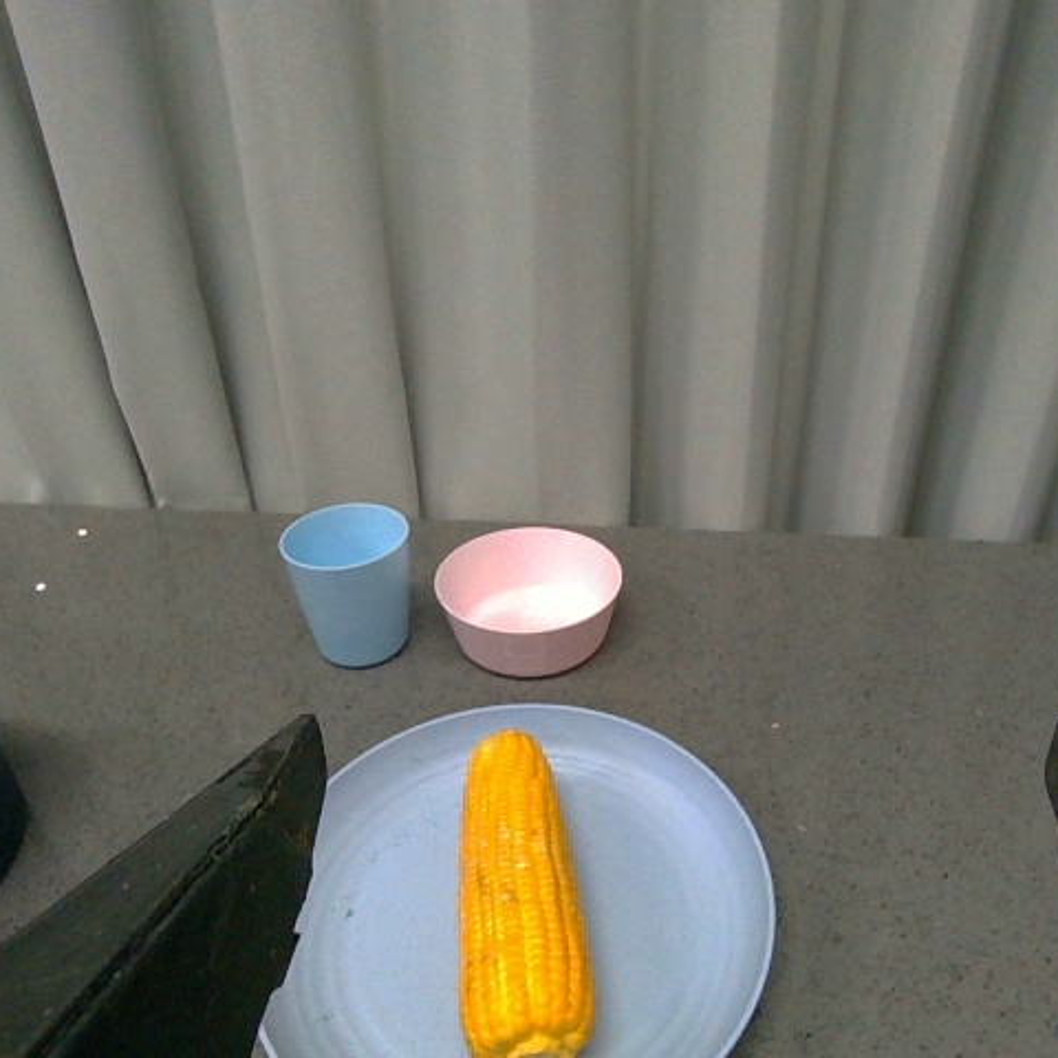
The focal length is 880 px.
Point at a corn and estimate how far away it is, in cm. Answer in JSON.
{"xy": [523, 975], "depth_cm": 32.4}
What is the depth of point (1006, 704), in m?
0.525
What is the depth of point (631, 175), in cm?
59.3
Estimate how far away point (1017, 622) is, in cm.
60.2
